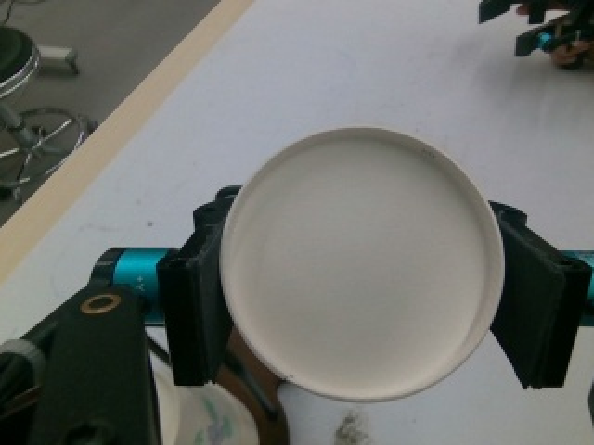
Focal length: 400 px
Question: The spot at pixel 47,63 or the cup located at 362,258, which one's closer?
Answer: The cup located at 362,258

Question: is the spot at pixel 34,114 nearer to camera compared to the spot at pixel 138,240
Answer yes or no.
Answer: No

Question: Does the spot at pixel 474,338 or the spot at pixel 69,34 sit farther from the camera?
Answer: The spot at pixel 69,34

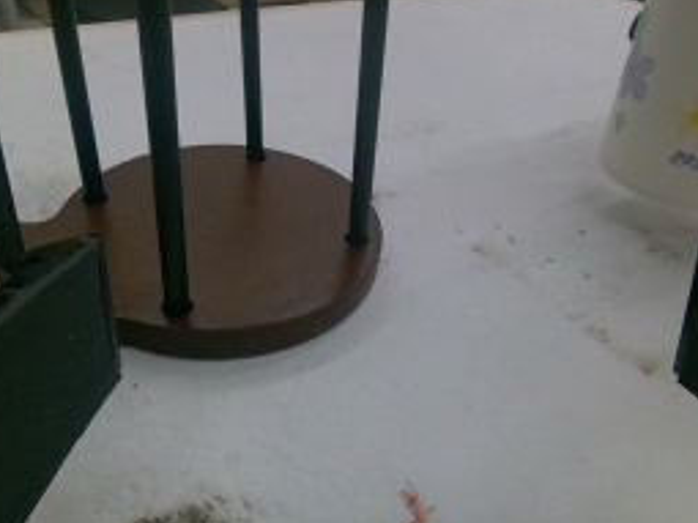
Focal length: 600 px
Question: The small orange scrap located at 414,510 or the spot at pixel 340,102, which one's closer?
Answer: The small orange scrap located at 414,510

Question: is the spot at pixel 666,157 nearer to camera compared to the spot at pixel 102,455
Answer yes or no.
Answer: No

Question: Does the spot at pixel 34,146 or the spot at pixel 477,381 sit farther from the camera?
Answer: The spot at pixel 34,146

